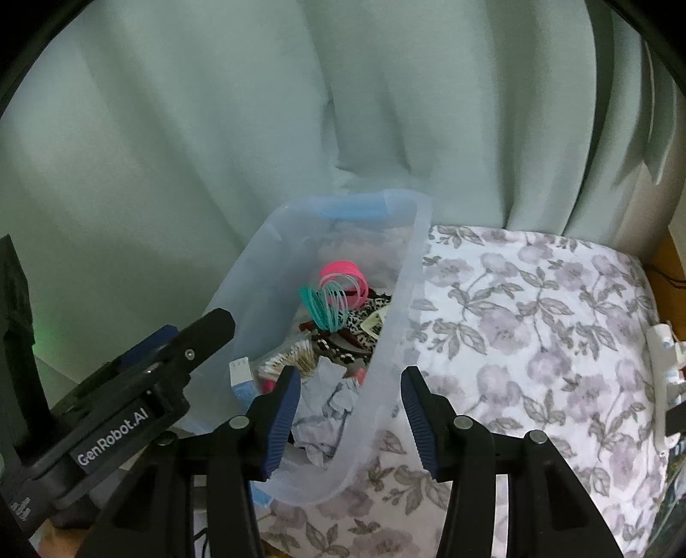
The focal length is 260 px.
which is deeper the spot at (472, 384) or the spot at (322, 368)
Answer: the spot at (472, 384)
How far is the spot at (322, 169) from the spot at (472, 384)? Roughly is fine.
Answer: 39 centimeters
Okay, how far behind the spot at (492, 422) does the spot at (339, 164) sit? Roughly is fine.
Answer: 17 centimeters
